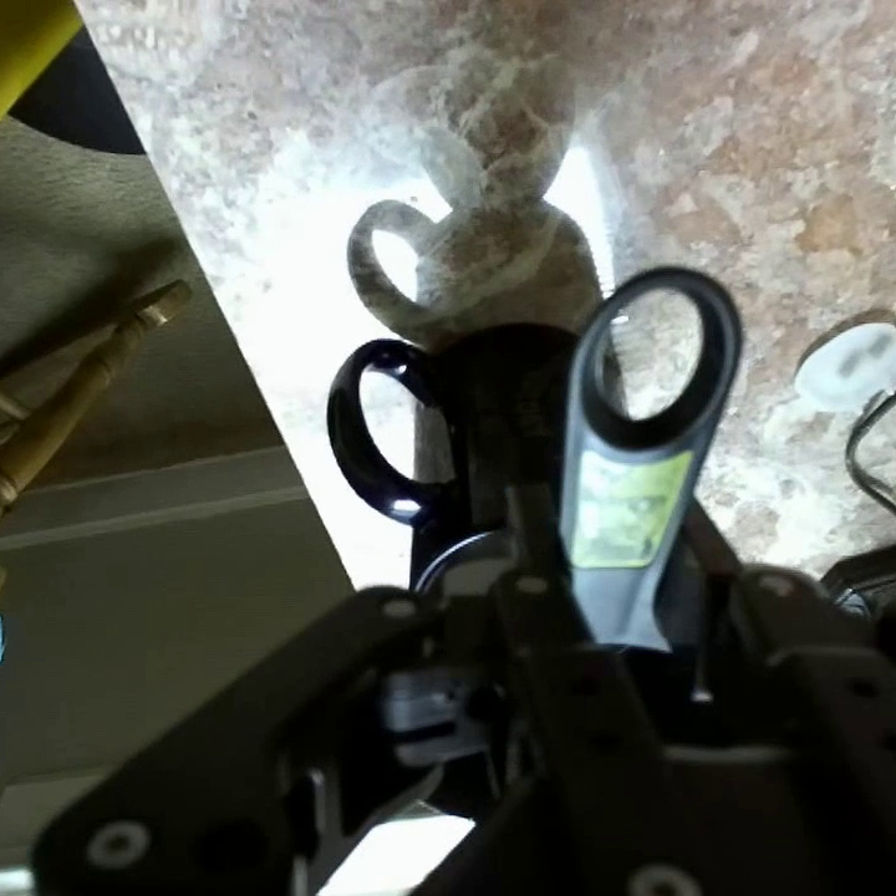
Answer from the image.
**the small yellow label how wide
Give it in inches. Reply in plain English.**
Measured across, the small yellow label comes to 0.6 inches.

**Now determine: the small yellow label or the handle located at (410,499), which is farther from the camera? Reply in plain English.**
Between the handle located at (410,499) and the small yellow label, the one that lies farther from the camera is the handle.

